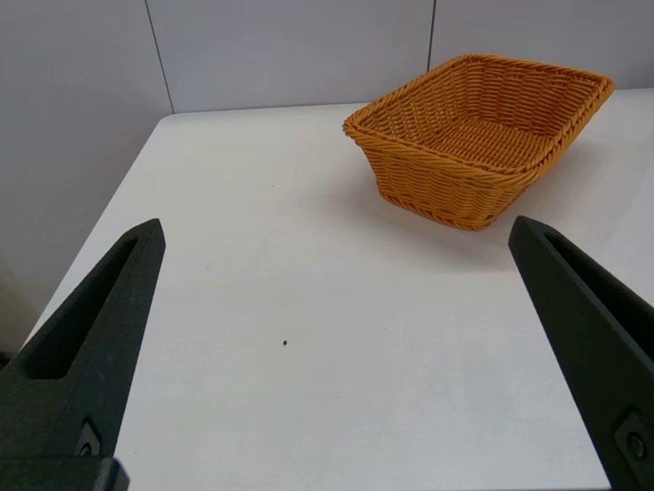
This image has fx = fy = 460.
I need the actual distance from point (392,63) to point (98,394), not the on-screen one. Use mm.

~677 mm

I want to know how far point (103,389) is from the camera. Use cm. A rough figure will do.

~8 cm

